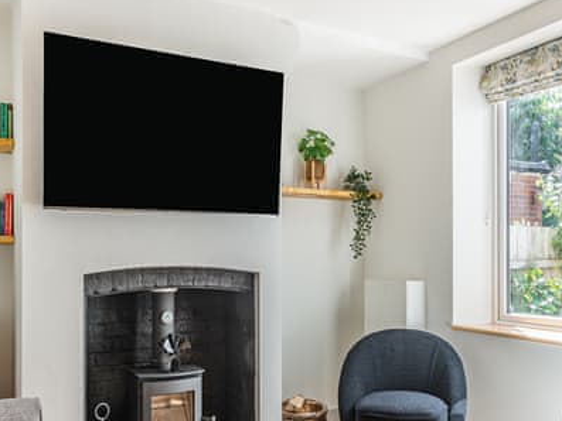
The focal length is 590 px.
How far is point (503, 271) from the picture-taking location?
361 cm

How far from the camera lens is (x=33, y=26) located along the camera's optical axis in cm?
270

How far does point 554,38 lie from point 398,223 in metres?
1.44

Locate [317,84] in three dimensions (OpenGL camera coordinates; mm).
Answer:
(263, 894, -4298)

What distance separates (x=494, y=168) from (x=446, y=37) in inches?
33.7

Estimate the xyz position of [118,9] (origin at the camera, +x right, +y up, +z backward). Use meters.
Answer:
(-0.78, 0.96, -2.90)

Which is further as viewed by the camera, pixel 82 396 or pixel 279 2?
pixel 279 2

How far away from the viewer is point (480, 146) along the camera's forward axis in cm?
372

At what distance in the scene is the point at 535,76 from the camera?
3.32 m

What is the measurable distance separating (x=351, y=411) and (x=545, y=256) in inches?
55.8

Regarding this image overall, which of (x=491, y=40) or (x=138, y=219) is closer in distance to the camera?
(x=138, y=219)

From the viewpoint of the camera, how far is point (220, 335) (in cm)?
352

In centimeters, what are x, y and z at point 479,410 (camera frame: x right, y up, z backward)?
(115, -117, -334)

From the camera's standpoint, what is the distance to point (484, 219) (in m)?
3.70

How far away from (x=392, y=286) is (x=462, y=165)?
86cm

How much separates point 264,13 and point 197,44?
44 centimetres

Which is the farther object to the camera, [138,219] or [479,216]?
[479,216]

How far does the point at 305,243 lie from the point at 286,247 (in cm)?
15

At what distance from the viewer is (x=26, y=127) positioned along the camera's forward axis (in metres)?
2.67

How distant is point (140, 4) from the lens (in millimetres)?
2964

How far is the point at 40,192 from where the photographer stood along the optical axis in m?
2.67
